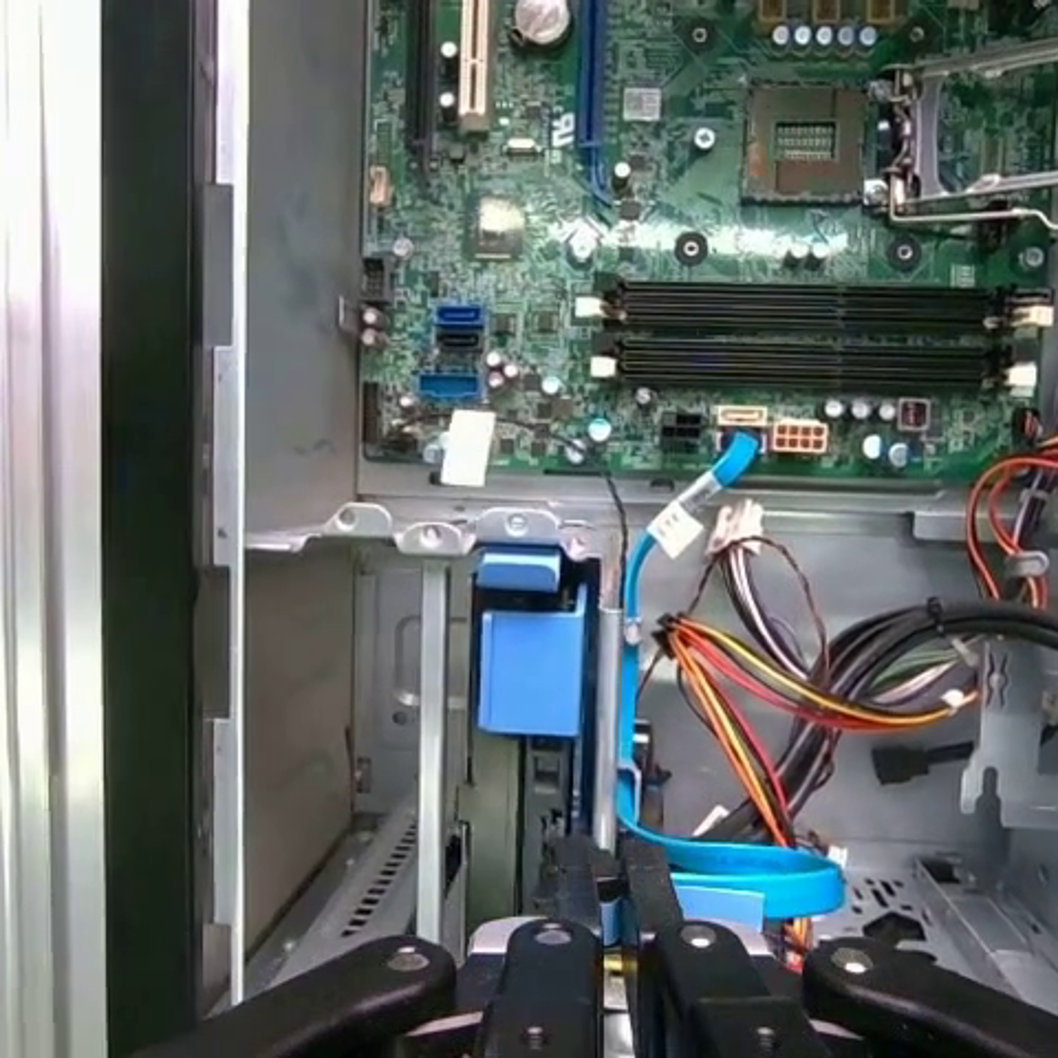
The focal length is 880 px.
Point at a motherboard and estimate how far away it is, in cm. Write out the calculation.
Location: (640, 252)
Edges: (364, 229), (1047, 244)
Size in pixels = sqrt((1047 - 364)^2 + (244 - 229)^2) = 683 px
Physical size ≈ 24.3 cm
Depth = focal length * physical size / size in pixels = 880 * 24.3 / 683 = 31.3 cm
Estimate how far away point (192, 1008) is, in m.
0.18
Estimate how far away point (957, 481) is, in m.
0.31
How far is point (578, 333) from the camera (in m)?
0.32
